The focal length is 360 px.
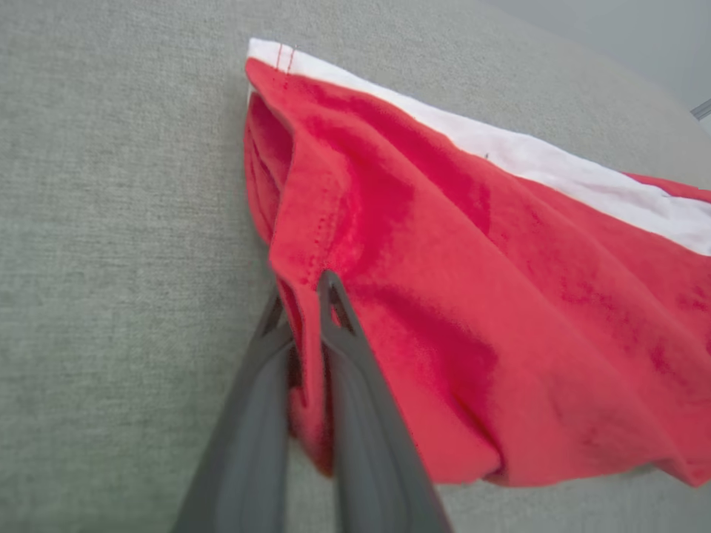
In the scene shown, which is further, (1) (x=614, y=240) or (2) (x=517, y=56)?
(2) (x=517, y=56)

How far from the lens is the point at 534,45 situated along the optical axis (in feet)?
1.064

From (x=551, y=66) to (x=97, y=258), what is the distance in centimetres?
37.0

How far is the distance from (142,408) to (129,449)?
0.43 inches

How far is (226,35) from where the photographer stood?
0.528 ft

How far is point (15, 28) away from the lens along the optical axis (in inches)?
4.60

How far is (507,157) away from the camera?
7.77 inches

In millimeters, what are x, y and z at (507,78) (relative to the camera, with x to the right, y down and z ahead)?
(109, -136, 263)

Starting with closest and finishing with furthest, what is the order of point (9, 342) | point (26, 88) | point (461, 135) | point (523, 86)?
point (9, 342) → point (26, 88) → point (461, 135) → point (523, 86)

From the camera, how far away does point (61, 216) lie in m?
0.102

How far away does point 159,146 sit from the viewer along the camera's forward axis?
0.409ft

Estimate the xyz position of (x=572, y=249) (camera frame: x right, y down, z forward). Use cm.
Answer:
(9.3, -0.8, 16.3)

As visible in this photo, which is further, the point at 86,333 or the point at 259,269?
the point at 259,269

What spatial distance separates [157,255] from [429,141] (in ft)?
0.379

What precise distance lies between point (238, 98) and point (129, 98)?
0.044 m

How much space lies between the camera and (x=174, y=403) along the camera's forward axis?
101 millimetres

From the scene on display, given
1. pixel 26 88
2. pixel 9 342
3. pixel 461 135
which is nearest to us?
pixel 9 342

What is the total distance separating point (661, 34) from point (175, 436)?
1.027 metres

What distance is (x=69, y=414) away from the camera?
8.9 cm

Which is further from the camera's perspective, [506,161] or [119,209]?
[506,161]

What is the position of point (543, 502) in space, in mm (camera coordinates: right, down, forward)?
(77, 98, 155)

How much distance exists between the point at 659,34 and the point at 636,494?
2.965ft

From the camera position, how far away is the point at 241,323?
117mm
